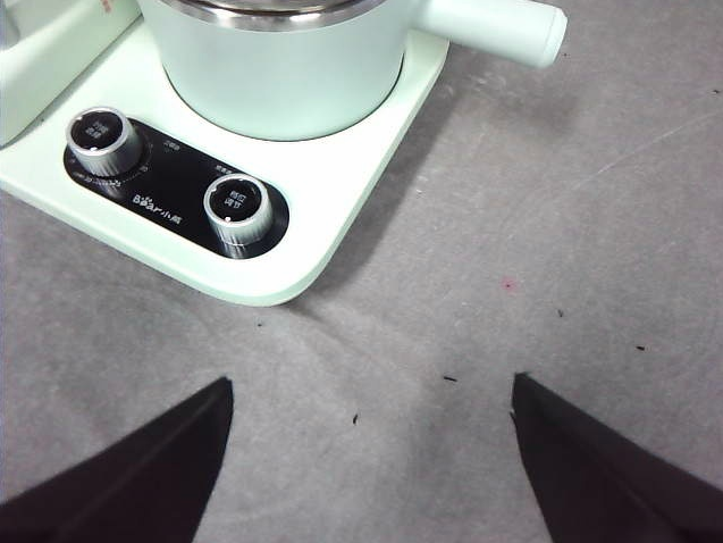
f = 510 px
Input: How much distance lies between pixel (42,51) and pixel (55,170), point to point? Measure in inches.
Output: Around 2.6 inches, point to point.
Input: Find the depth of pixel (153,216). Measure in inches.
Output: 11.0 inches, roughly.
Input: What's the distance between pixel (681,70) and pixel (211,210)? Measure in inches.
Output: I'd say 15.8 inches.
